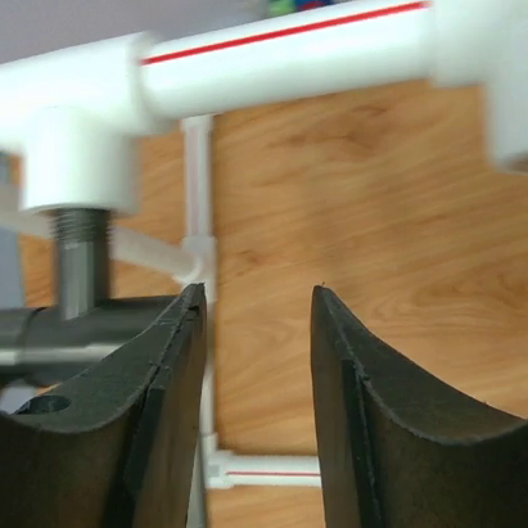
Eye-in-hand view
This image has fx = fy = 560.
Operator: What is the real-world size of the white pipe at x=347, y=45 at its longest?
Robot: 8.4 centimeters
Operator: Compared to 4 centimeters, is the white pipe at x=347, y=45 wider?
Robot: no
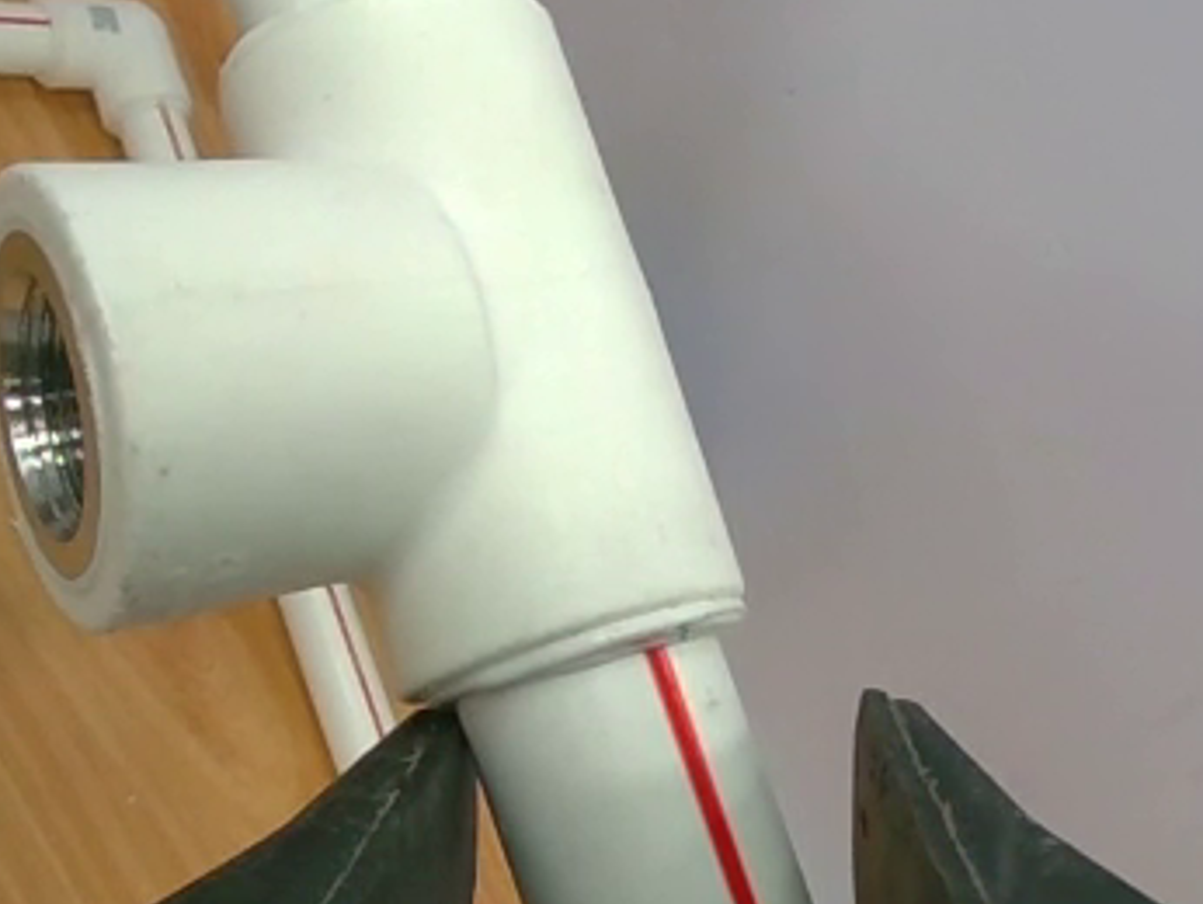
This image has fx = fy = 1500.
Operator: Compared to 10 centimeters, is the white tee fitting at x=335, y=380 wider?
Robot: no
